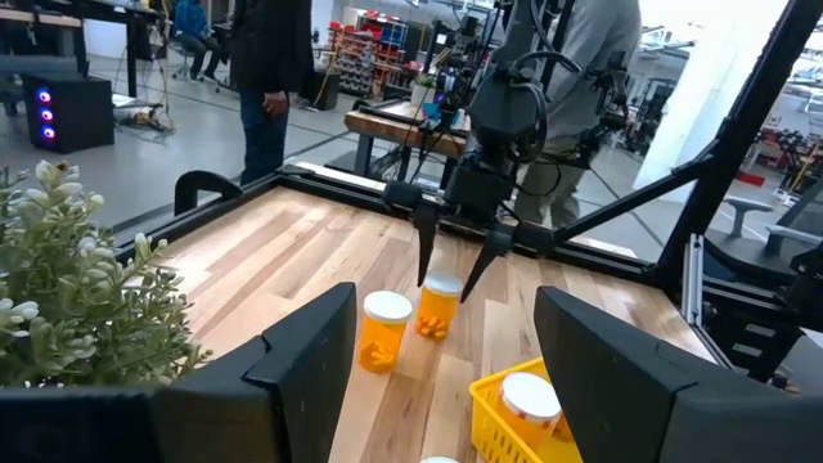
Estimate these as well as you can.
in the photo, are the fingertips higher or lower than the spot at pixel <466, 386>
higher
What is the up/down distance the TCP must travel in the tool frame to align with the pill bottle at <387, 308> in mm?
137 millimetres down
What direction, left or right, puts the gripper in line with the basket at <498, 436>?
right
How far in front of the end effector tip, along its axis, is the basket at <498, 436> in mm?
141 millimetres
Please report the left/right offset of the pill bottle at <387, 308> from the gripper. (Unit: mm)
35 millimetres left
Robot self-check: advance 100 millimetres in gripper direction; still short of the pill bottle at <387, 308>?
yes
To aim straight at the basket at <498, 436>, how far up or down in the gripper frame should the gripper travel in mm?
190 millimetres down
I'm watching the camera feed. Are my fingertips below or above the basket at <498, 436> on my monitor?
above
